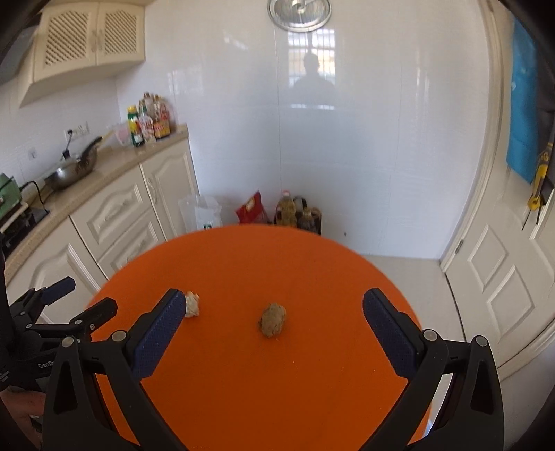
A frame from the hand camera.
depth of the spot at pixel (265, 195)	126.3 cm
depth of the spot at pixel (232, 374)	21.4 cm
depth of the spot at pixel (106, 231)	66.5 cm
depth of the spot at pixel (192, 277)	34.7 cm
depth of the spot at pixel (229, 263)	37.6 cm
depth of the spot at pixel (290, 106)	93.3 cm
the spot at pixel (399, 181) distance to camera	102.5 cm
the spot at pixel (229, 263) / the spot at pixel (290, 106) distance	88.1 cm
